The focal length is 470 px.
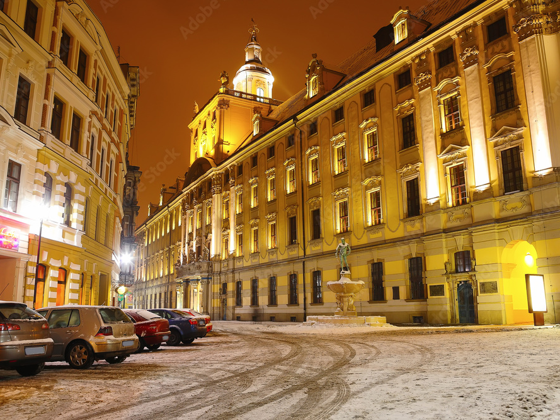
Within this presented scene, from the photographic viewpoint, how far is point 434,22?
30.2 metres

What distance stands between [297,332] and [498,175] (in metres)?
12.4

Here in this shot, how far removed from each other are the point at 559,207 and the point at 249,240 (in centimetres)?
2862

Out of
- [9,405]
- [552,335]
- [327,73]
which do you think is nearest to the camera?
[9,405]

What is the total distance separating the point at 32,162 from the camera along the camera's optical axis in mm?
18785

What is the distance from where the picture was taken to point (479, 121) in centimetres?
2410

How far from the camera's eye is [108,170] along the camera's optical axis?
2971 centimetres

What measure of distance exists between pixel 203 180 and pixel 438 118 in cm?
3355

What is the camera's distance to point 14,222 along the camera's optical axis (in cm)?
1743

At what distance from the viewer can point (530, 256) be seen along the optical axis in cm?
2397

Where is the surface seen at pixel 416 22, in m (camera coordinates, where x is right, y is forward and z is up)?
(8.65, 29.95, 11.93)

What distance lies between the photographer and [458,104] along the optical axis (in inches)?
1007

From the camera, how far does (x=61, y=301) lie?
21583mm

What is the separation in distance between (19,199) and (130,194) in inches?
1535

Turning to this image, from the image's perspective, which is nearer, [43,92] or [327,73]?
[43,92]

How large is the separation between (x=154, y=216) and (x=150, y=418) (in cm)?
7453

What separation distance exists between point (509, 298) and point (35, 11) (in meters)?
24.5

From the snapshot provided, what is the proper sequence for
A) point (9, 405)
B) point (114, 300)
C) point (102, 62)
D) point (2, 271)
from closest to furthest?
point (9, 405)
point (2, 271)
point (102, 62)
point (114, 300)

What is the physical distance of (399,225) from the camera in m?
28.0

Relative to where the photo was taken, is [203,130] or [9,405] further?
[203,130]

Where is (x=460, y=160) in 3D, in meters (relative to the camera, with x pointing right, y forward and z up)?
(9.48, 24.81, 2.59)

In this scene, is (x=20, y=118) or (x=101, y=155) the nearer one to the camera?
(x=20, y=118)

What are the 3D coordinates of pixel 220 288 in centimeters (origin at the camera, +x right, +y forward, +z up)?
(-603, 4804, -795)
